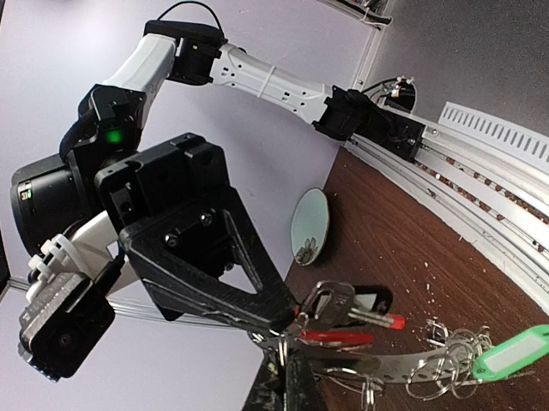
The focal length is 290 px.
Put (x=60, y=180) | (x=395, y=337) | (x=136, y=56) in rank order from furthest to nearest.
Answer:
(x=395, y=337) > (x=136, y=56) > (x=60, y=180)

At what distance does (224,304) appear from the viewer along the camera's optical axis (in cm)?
11.0

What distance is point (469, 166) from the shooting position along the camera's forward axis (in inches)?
13.06

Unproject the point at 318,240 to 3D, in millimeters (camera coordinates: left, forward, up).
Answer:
(-85, 683, -63)

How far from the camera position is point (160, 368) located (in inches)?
28.55

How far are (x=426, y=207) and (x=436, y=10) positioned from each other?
0.382 meters

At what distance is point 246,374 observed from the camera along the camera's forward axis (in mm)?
807

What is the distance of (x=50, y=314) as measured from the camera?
0.306ft

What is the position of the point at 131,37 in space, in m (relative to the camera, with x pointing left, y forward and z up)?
(0.330, 0.489, 0.386)

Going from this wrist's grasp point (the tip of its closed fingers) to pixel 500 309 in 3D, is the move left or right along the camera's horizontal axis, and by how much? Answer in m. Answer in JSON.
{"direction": "right", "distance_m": 0.249}

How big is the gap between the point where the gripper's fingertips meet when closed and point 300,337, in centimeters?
2.0

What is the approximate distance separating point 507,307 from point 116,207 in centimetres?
37.4

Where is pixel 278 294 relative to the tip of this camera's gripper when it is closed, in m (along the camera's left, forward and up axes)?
(0.003, 0.021, 0.019)

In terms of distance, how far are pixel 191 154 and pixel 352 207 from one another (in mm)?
493

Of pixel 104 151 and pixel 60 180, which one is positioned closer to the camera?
pixel 60 180

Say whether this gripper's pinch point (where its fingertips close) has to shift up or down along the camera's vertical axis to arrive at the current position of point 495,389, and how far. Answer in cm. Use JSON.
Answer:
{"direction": "down", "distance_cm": 14.8}

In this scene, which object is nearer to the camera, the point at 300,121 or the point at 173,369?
the point at 300,121

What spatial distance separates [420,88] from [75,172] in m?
0.512

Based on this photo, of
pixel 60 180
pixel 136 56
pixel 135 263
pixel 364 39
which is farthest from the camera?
pixel 364 39

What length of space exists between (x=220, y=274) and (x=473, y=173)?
1.163ft

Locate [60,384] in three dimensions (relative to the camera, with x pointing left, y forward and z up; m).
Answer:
(0.611, 0.532, -0.470)

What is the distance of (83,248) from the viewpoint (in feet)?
0.420

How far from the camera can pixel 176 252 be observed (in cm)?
13.1

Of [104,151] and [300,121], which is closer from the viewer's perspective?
[104,151]

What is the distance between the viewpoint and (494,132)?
295 mm

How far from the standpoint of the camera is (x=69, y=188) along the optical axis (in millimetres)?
163

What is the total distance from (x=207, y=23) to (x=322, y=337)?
642mm
